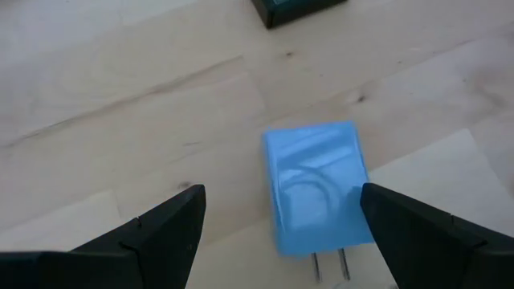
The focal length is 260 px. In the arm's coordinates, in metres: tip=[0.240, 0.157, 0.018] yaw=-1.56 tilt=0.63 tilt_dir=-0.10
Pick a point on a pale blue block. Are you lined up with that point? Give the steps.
Pale blue block: at (319, 186)
Spot straight below the gripper: (281, 193)
Gap right in the image: about 0.016 m
Gap up in the image: about 0.003 m
Image right, in the arm's axes = (cos(yaw), sin(yaw)) = (cos(-1.56), sin(-1.56)) = (0.011, -1.000)
Image up, in the arm's axes = (-sin(yaw), cos(yaw)) = (1.000, 0.011)
Move = gap right * image right + gap up * image up = 0.016 * (0.011, -1.000) + 0.003 * (1.000, 0.011) = (0.003, -0.016) m
Goal = tip + move = (0.240, 0.157) + (0.003, -0.016) = (0.243, 0.141) m
Distance to move = sqrt(0.003^2 + (-0.016)^2) = 0.016 m
Lined up (within 0.02 m)? 0.016 < 0.02, so yes
